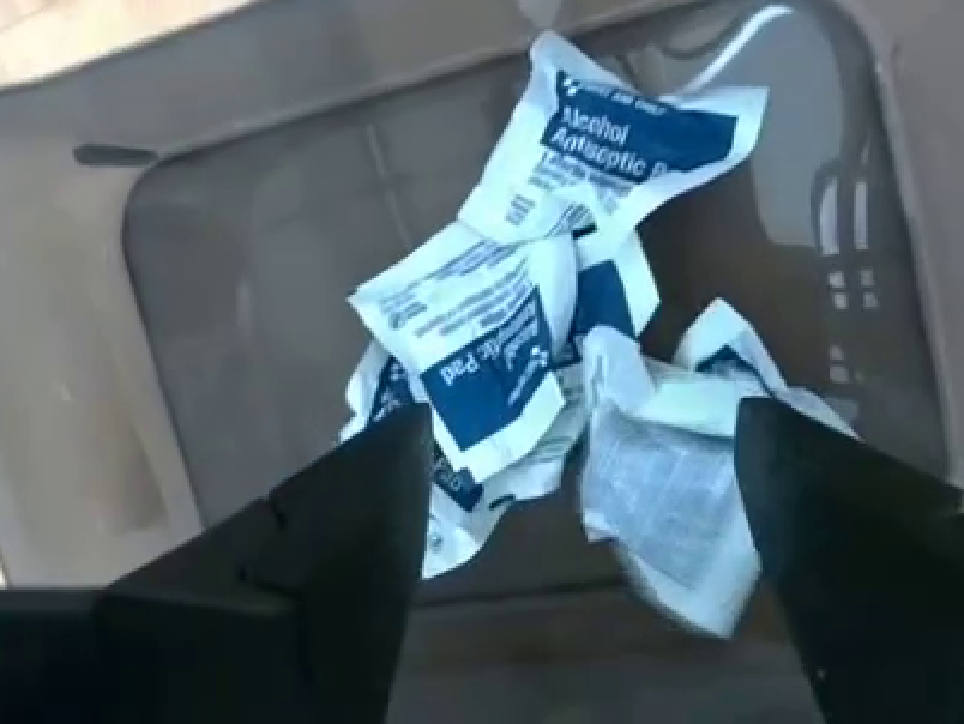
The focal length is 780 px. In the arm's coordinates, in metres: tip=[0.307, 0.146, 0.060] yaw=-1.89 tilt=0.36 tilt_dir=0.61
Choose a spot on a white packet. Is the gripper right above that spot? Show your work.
White packet: pixel (464, 308)
Spot straight below the gripper: (614, 378)
Gap right in the image ≈ -0.033 m
Gap up in the image ≈ 0.009 m
Image right, in the arm's axes = (cos(yaw), sin(yaw)) = (cos(-1.89), sin(-1.89)) = (-0.314, -0.949)
Image up, in the arm's axes = (-sin(yaw), cos(yaw)) = (0.949, -0.314)
Move = gap right × image right + gap up × image up = -0.033 × (-0.314, -0.949) + 0.009 × (0.949, -0.314) = (0.019, 0.028) m
New position = tip + move = (0.307, 0.146) + (0.019, 0.028) = (0.326, 0.174) m
Length of the move = √(0.019² + 0.028²) = 0.034 m
Lined up (within 0.02 m)? 0.034 ≥ 0.02, so no
